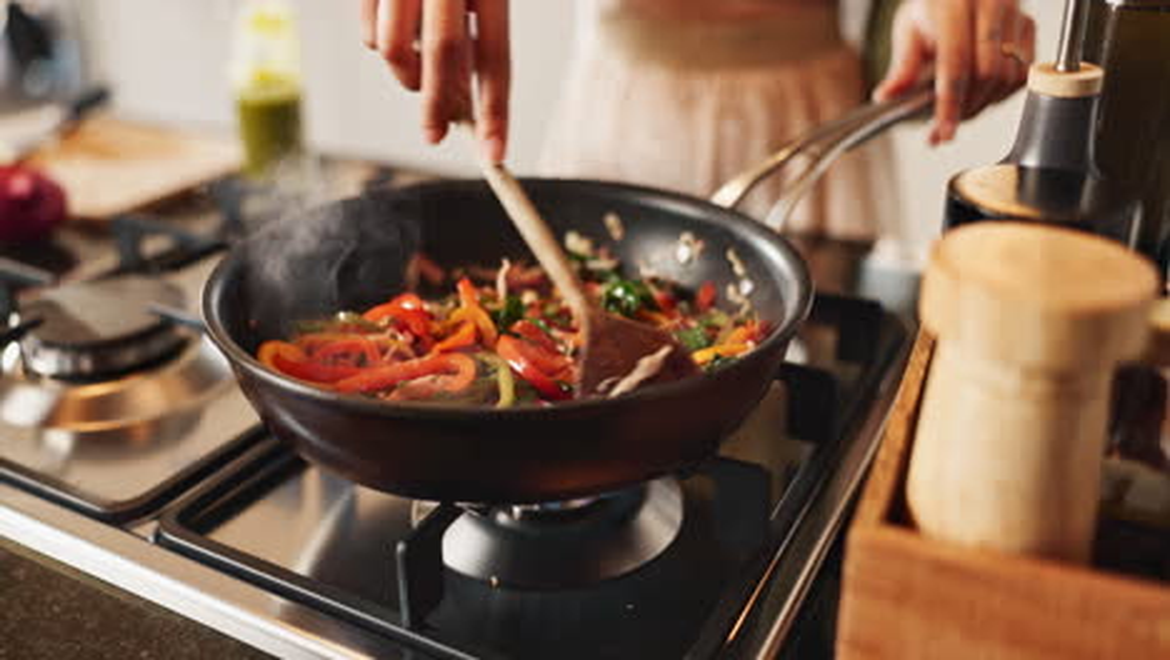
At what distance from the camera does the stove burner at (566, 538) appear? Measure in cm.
85.1 cm.

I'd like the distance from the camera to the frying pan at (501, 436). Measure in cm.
74.1 cm.

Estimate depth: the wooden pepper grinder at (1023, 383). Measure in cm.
61.6 cm.

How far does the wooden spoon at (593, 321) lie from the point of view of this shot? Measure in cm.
84.8 cm.

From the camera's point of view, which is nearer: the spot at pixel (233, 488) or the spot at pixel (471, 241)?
The spot at pixel (233, 488).

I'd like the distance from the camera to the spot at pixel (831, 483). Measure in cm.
88.4 cm.

